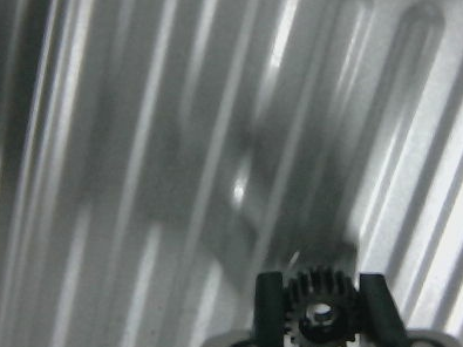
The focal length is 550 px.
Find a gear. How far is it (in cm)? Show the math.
Pixel: (320, 296)
Endpoints: (286, 311), (358, 309)
Size in pixels = √((358 − 286)² + (311 − 309)²) = 72 px
Actual size ≈ 1.8 cm
Distance = focal length × actual size ÷ size in pixels = 550 × 1.8 ÷ 72 = 13.8 cm
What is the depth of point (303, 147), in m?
0.15
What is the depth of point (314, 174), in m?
0.15
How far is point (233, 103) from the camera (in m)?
0.15
